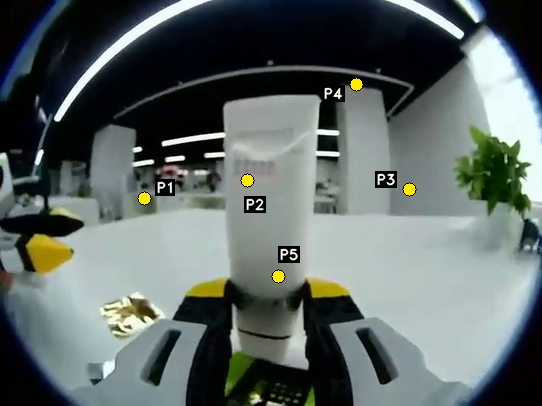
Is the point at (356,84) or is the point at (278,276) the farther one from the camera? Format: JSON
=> {"estimate": "point at (356,84)"}
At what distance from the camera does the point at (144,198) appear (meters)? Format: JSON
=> {"estimate_m": 2.76}
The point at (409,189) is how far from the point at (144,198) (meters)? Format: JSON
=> {"estimate_m": 4.87}
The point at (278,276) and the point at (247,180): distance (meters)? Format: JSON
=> {"estimate_m": 0.05}
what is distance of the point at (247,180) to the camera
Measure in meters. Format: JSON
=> {"estimate_m": 0.08}
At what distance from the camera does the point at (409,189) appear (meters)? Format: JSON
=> {"estimate_m": 2.55}
